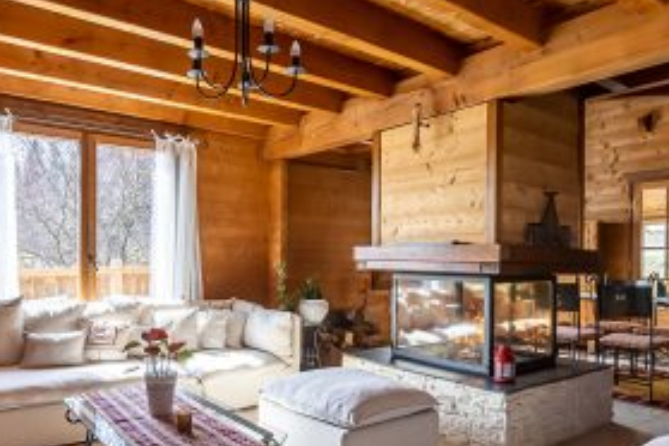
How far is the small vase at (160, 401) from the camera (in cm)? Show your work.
Opposite edges: (160, 377), (160, 419)
True span ≈ 19.0 cm
Apparent span = 419 − 377 = 42 px
Focal length ≈ 530 px
Depth = focal length × true span ÷ apparent span = 530 × 19.0 ÷ 42 = 239.8 cm
